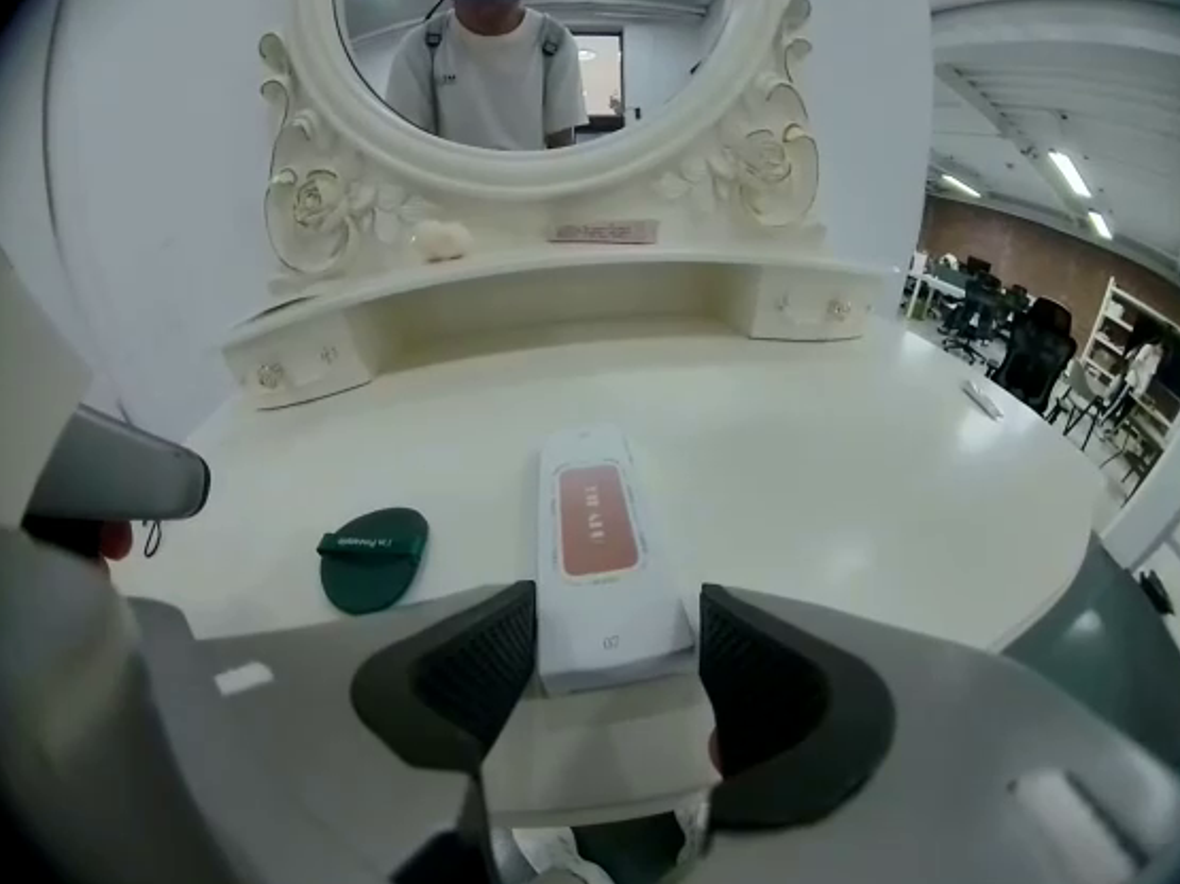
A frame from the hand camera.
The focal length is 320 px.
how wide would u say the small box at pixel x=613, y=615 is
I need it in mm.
Roughly 46 millimeters.

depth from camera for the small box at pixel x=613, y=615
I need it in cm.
Maybe 9.6 centimeters.

